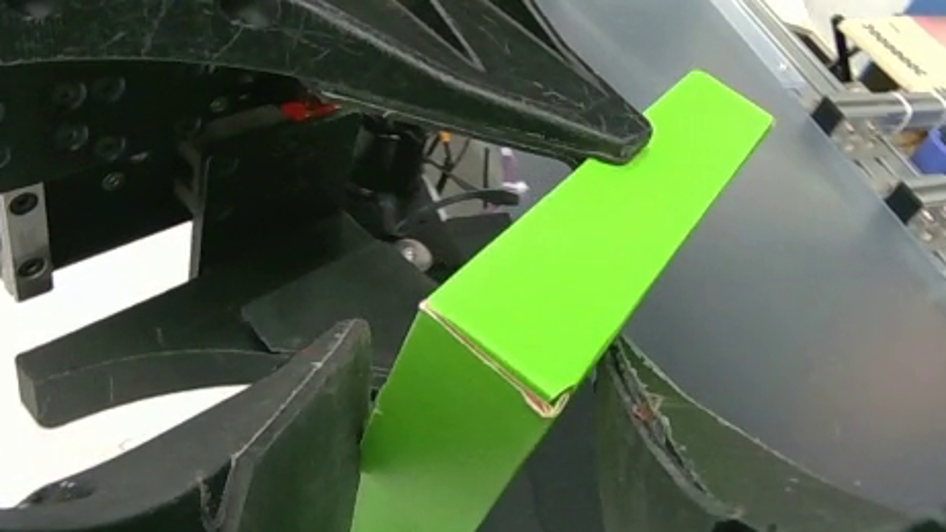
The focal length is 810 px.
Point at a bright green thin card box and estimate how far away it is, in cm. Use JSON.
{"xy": [517, 328], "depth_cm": 11.6}
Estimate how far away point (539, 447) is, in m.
0.457
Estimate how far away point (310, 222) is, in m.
0.233
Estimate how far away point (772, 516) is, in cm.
6.7
